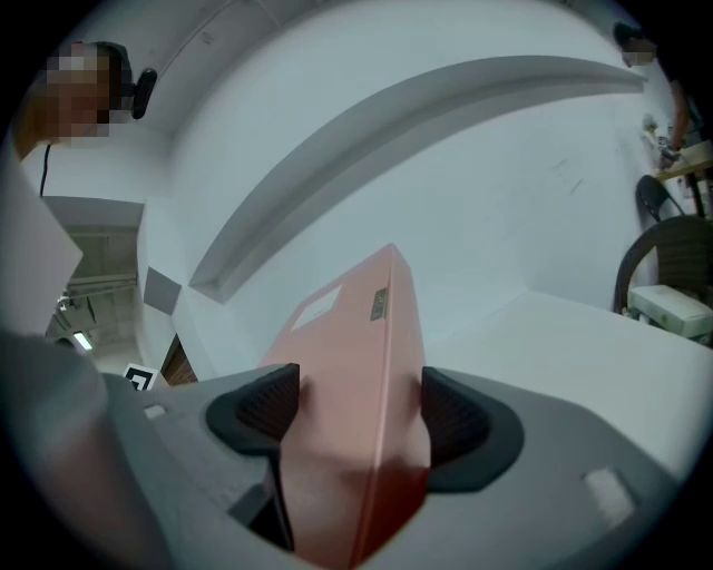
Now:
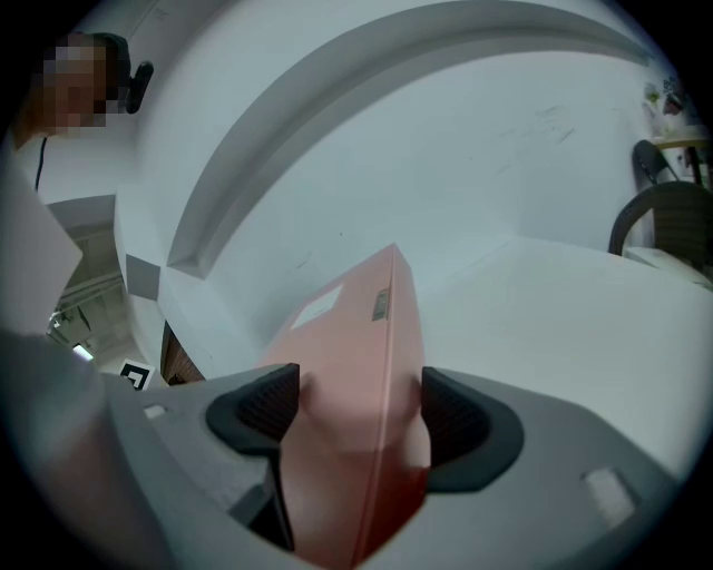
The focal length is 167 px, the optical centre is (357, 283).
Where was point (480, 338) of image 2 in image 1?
hidden
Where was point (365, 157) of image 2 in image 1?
[395, 214]
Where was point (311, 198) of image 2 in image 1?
[341, 246]
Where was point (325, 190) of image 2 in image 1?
[355, 241]
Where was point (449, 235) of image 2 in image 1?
[466, 290]
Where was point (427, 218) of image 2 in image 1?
[447, 274]
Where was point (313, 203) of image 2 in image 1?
[343, 251]
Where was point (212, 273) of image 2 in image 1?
[232, 299]
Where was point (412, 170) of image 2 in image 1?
[436, 229]
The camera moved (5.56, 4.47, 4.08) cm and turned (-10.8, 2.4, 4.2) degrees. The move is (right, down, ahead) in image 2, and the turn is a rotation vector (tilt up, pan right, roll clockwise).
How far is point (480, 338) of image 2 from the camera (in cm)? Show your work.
In image 1: hidden, so can't triangulate
Depth by eye ≈ 34.5 cm
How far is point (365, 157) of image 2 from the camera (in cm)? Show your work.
In image 1: (395, 214)
Lens distortion: too large to triangulate
Depth by eye ≈ 42.0 cm
